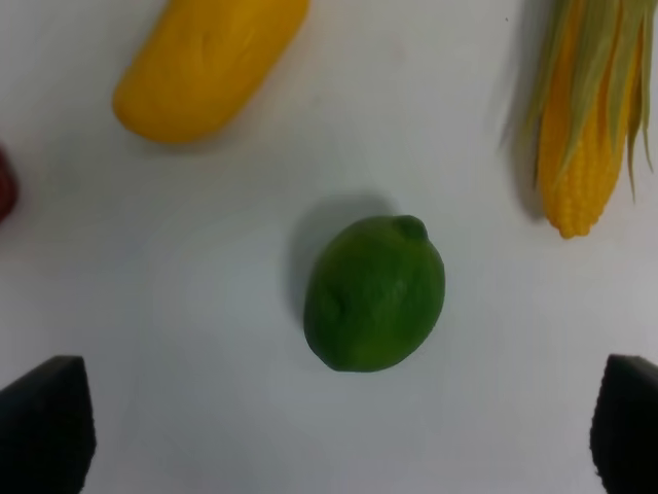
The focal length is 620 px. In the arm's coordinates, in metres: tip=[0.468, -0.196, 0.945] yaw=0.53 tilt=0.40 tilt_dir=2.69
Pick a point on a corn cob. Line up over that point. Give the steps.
Corn cob: at (586, 125)
Going straight down, the gripper lands at: (417, 300)
Error right in the picture: about 0.069 m
Error up in the picture: about 0.073 m
Picture right, in the arm's axes = (cos(yaw), sin(yaw)) = (cos(0.53), sin(0.53)) = (0.863, 0.506)
Picture up, in the arm's axes = (-sin(yaw), cos(yaw)) = (-0.506, 0.863)
Move = error right * picture right + error up * picture up = 0.069 * (0.863, 0.506) + 0.073 * (-0.506, 0.863) = (0.023, 0.098) m
New position = tip + move = (0.468, -0.196) + (0.023, 0.098) = (0.491, -0.098) m
Distance to move = sqrt(0.023^2 + 0.098^2) = 0.101 m
Lined up to begin with (within 0.02 m)? 0.101 >= 0.02, so no
